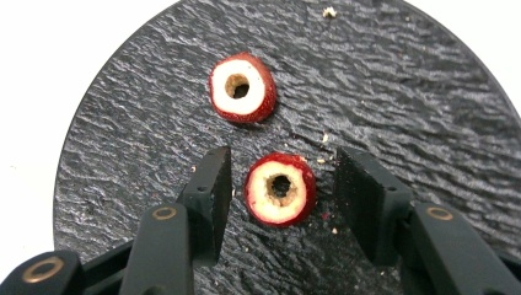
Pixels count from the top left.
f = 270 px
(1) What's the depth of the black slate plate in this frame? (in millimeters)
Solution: 114mm.
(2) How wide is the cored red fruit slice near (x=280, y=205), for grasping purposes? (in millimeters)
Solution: 28mm.
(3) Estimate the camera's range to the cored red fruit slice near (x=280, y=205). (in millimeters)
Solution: 107mm.
